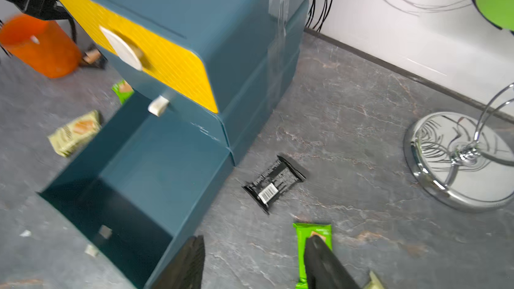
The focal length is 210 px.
Operator: A mislabeled point sits on the black packet near (285, 173) although it was supposed to mark the pale yellow packet near (74, 134). Is the mistake an offset to the left or right?
A: left B: right
Robot: B: right
Operator: If my eyes are on the pale yellow packet near (74, 134) and I'm where the camera is, should I glance right or left to spot the black packet near (285, 173)?
A: right B: left
Robot: A: right
